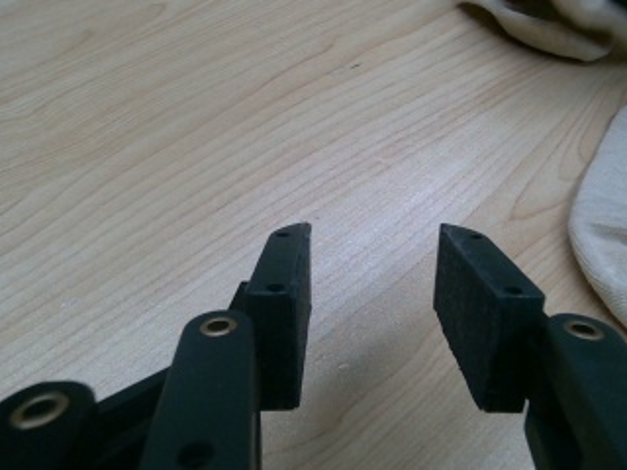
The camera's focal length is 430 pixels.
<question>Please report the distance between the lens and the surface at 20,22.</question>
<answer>24.1 centimetres</answer>
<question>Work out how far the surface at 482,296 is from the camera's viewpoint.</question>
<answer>7.6 centimetres</answer>
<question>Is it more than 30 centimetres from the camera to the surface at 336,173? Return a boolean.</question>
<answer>False</answer>
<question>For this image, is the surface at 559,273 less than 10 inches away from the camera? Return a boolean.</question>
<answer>True</answer>
